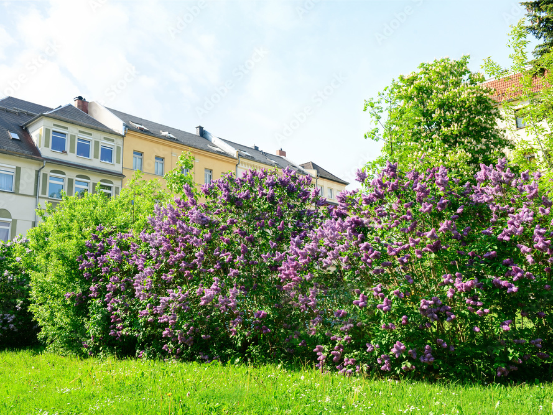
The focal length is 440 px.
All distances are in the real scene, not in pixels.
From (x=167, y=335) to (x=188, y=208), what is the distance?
2435mm

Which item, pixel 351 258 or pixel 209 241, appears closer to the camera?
pixel 351 258

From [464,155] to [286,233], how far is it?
26.0ft

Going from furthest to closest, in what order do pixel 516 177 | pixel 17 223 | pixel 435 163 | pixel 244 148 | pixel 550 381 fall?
pixel 244 148 > pixel 17 223 > pixel 435 163 > pixel 516 177 > pixel 550 381

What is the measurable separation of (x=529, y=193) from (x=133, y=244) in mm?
7080

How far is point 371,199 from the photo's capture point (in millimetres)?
6594

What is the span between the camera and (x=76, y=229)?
10.3 m

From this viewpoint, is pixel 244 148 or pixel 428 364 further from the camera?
pixel 244 148

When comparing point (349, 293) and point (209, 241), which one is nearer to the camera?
point (349, 293)

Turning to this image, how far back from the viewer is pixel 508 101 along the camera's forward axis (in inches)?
337

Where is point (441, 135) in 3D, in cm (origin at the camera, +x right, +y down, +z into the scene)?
(536, -232, 1423)

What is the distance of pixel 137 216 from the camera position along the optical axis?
11100 mm

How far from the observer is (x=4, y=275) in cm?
1214

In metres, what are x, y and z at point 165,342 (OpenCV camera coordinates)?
(-2.13, 2.58, 8.29)

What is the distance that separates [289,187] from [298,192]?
0.19 metres

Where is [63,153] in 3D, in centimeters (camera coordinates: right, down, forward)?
(-1362, -347, 2763)

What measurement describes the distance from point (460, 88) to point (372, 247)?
10.3 meters

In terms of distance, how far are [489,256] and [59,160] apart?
27.0m

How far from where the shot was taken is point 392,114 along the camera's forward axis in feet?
51.9

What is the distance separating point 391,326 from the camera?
5803mm

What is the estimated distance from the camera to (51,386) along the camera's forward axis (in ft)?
20.1

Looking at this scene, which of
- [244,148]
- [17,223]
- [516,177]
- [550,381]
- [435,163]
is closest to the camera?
[550,381]

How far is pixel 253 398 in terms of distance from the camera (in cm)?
520
